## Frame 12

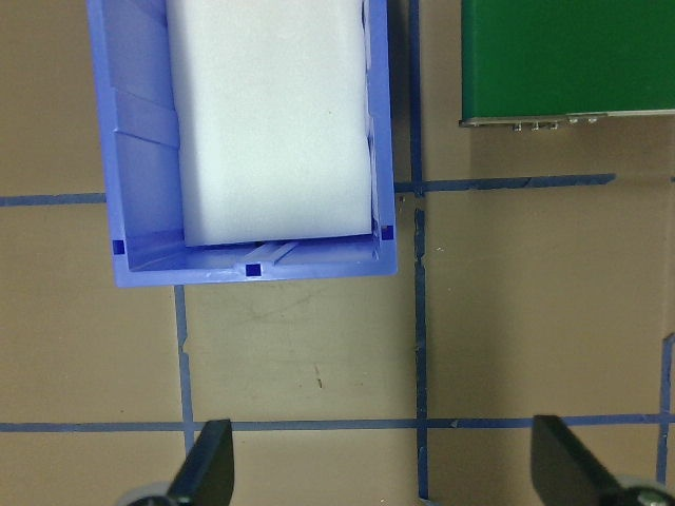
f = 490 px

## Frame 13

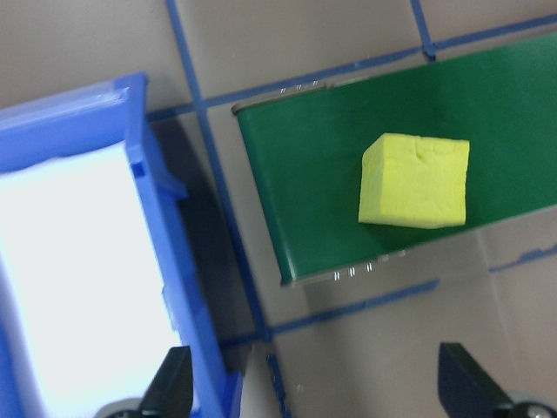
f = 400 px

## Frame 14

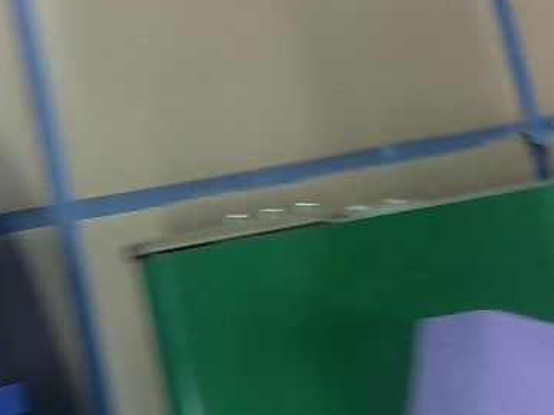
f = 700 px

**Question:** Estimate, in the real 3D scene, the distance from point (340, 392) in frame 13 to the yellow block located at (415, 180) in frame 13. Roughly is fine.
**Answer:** about 22 cm

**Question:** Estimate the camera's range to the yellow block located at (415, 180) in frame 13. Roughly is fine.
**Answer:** about 30 cm

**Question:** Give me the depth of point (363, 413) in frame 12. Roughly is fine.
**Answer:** about 49 cm

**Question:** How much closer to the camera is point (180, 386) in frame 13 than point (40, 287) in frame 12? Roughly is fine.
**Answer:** 37 cm

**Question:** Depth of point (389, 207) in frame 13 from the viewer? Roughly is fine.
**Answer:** about 29 cm

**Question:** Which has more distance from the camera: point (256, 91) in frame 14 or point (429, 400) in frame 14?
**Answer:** point (256, 91) in frame 14

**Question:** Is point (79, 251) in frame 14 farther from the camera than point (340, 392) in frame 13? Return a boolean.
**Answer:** false

